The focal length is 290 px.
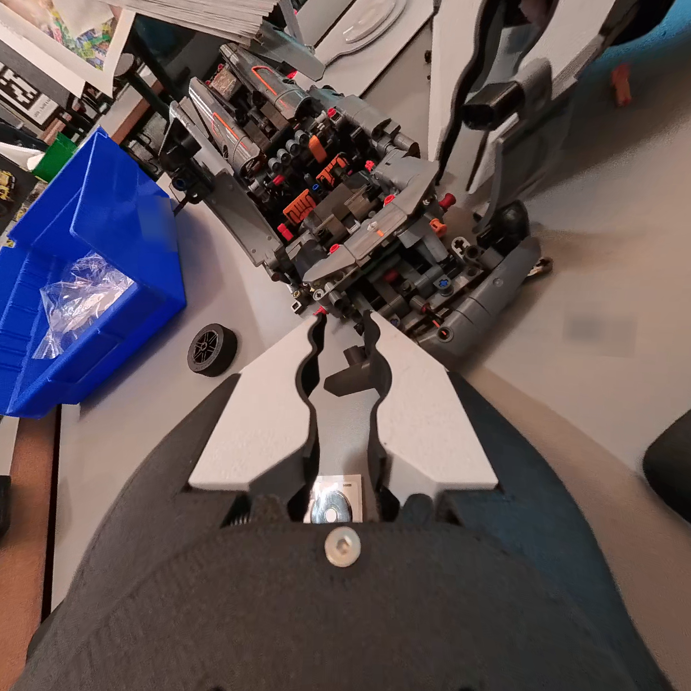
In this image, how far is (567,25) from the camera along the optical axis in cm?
10.9

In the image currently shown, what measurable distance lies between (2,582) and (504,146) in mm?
418

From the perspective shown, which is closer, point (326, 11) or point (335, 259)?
point (335, 259)

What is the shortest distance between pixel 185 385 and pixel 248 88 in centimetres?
22.7

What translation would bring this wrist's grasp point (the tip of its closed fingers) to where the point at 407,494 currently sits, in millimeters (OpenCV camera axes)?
(14, 51, -83)

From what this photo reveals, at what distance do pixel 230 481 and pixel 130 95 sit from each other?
2.009m

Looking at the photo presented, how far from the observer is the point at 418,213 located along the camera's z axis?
0.138 meters

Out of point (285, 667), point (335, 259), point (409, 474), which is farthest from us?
point (335, 259)

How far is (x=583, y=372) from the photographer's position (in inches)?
4.76

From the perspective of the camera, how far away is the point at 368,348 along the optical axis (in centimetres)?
13.0

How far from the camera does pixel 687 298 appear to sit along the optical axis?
0.113m

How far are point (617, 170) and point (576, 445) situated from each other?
13.7cm

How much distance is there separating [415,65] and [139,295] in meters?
0.320

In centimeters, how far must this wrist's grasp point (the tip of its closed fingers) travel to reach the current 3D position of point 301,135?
12.5

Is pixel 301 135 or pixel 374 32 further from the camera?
pixel 374 32

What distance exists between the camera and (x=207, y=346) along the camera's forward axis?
231mm

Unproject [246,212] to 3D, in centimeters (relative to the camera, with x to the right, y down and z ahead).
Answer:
(-6.3, -8.5, 18.6)

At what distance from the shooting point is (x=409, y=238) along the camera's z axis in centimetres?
13.9

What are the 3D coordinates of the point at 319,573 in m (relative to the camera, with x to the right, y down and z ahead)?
(-0.004, 0.036, 0.046)

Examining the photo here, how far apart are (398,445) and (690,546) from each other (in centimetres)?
10.5

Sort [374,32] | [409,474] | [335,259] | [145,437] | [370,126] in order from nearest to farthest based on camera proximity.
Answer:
[409,474] → [335,259] → [370,126] → [145,437] → [374,32]

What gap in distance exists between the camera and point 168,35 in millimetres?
942

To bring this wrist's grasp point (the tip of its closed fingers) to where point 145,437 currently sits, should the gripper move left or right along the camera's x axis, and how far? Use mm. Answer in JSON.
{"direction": "left", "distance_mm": 173}

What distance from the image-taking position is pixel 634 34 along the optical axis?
14.9 cm

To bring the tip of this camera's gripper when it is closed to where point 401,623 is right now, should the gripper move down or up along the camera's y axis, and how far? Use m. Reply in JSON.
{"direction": "down", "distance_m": 0.055}

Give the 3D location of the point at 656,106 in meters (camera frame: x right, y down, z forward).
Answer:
(0.157, -0.120, 0.146)

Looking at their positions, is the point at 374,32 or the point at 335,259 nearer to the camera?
the point at 335,259
